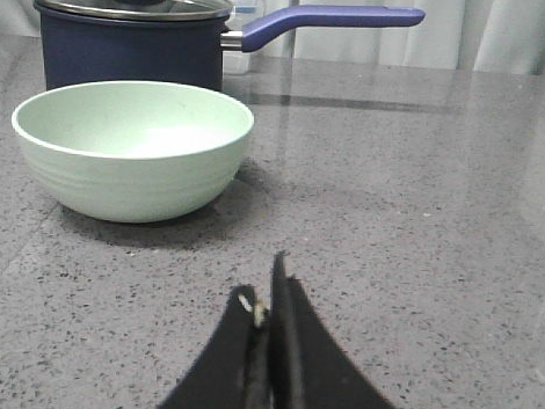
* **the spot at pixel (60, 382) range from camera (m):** 0.213
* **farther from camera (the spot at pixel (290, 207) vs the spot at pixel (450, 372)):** spot at pixel (290, 207)
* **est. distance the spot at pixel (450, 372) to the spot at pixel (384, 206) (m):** 0.142
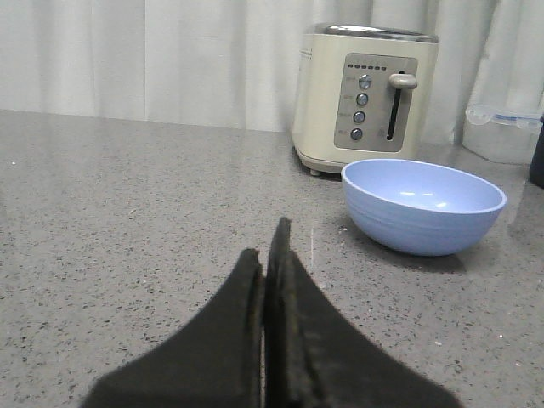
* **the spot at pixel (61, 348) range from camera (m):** 0.227
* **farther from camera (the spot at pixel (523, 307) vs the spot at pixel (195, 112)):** spot at pixel (195, 112)
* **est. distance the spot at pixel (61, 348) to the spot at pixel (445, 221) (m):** 0.259
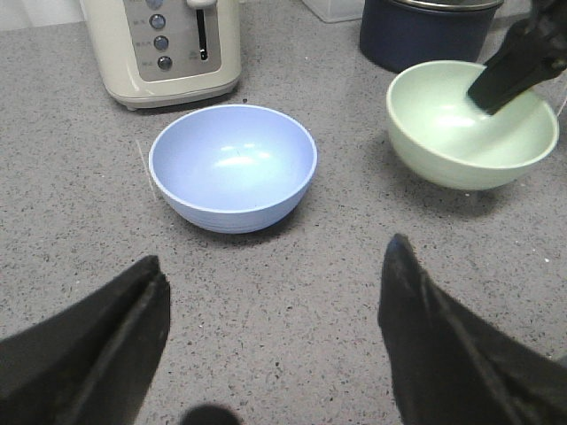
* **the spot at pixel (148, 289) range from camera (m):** 0.097
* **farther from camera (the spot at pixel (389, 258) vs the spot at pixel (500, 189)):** spot at pixel (500, 189)
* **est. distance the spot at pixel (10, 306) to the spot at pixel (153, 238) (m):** 0.108
